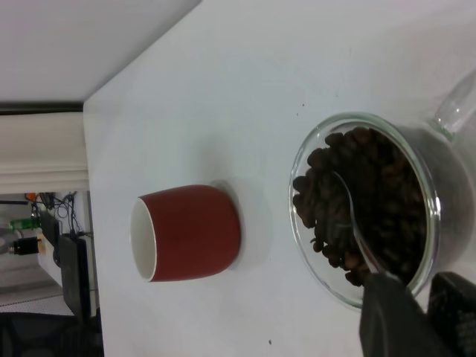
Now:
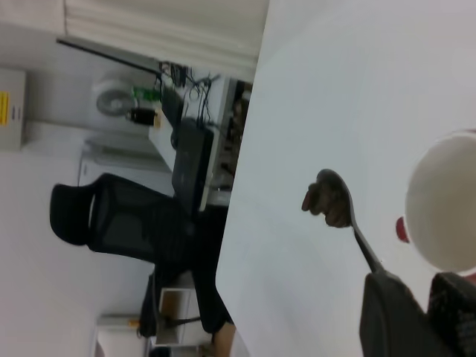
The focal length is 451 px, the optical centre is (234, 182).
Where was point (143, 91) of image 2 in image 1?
[21, 222]
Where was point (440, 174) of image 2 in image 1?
[139, 223]
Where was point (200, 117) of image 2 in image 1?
[72, 230]
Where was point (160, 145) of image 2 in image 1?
[49, 269]
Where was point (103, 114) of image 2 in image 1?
out of view
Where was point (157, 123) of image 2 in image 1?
[42, 249]
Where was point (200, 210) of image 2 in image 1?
[92, 315]
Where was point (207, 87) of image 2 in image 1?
[71, 202]
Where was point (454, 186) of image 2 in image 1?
[145, 228]
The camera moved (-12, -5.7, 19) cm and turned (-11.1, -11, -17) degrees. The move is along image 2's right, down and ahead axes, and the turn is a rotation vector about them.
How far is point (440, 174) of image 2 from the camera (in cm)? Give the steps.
Same point in image 1: (139, 223)
Lens distortion: small
Without the rotation = (139, 223) rotated by (11.1, 11, 17) degrees = (231, 120)
Parallax in x = 231 - 440 = -209 px
Pixels from centre = 231 - 234 = -3 px
Depth = (focal length * move right - pixels from centre * move ahead) / parallax = (451 * (-12) - (-3) * 19) / (-209) = (-5412 - (-57)) / (-209) = -5355 / (-209) = 25.6 cm
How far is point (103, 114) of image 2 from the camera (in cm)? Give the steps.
Same point in image 1: out of view, so can't triangulate
Estimated depth ~ 296.6 cm
